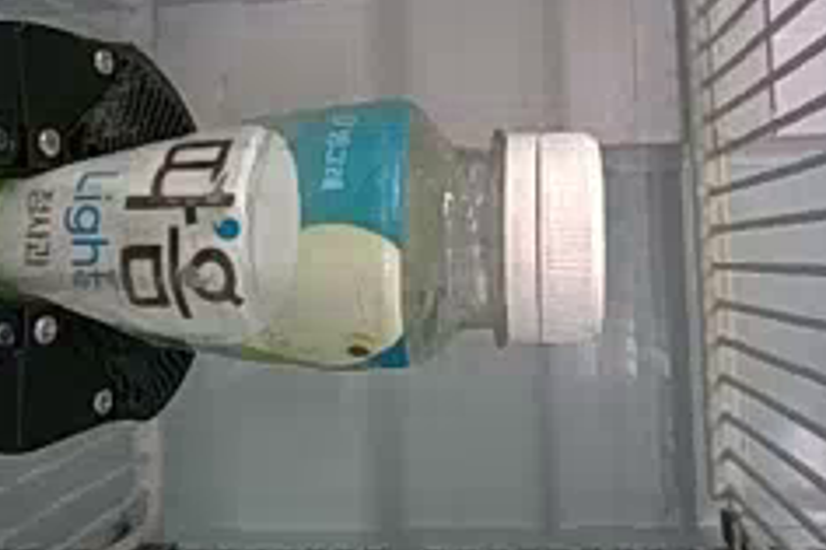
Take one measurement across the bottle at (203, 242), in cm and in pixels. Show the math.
Real size ≈ 3.8 cm
Opposite edges: (203, 134), (203, 345)
Size in pixels = 345 − 134 = 211 px
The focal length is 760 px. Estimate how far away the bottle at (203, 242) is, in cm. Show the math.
Distance from the camera = focal length × real size / size in pixels = 760 × 3.8 / 211 = 13.7 cm
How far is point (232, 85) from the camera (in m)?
0.384
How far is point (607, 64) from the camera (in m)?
0.368
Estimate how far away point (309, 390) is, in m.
0.398
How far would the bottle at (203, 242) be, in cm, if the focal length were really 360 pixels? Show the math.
Distance from the camera = focal length × real size / size in pixels = 360 × 3.8 / 211 = 6.5 cm
